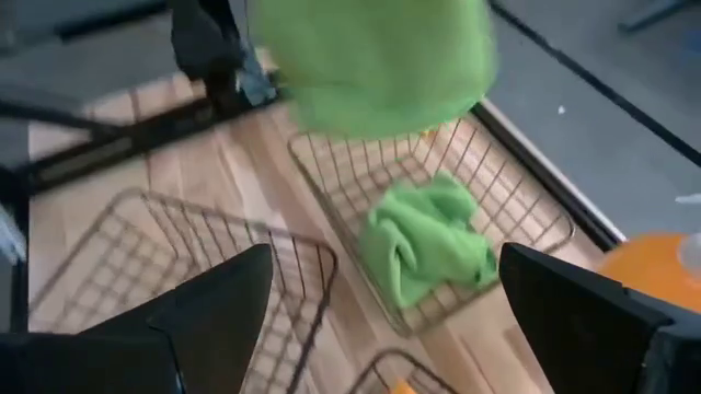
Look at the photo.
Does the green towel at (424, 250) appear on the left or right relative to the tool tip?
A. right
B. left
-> A.
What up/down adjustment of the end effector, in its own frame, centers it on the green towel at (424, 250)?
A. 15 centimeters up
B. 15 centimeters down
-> B.
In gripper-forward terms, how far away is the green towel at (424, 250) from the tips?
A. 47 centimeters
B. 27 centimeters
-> B.
